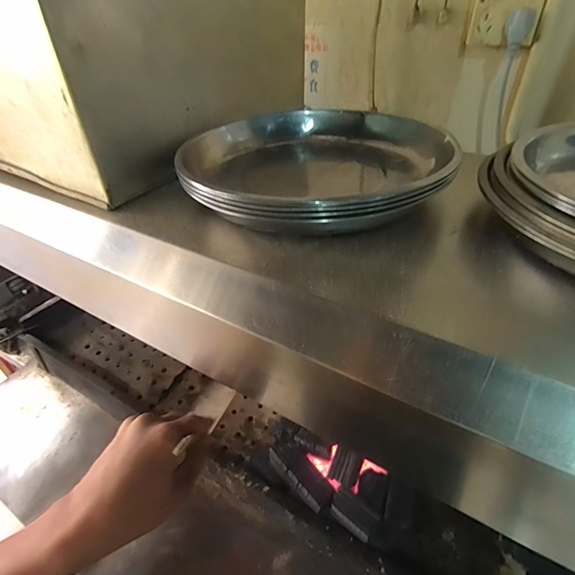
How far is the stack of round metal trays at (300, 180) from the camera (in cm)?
31.4
